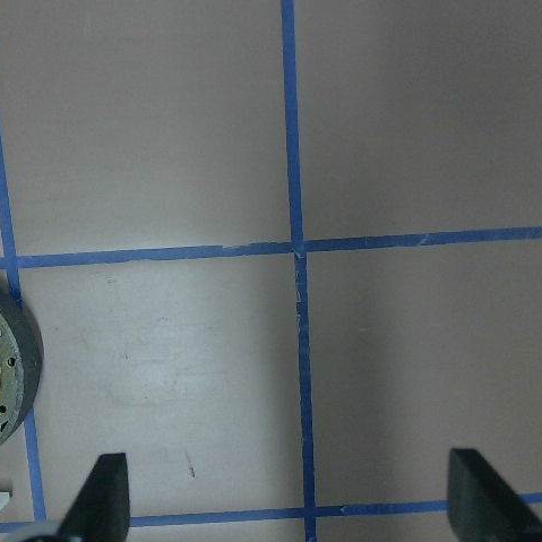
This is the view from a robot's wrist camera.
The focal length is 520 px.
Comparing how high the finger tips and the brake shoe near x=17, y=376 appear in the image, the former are lower.
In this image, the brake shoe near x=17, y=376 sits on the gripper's left.
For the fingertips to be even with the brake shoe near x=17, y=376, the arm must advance 10.4in.
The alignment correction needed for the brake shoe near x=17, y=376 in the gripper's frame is 7.9in left and 2.2in down.
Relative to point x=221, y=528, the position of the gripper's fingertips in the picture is higher.
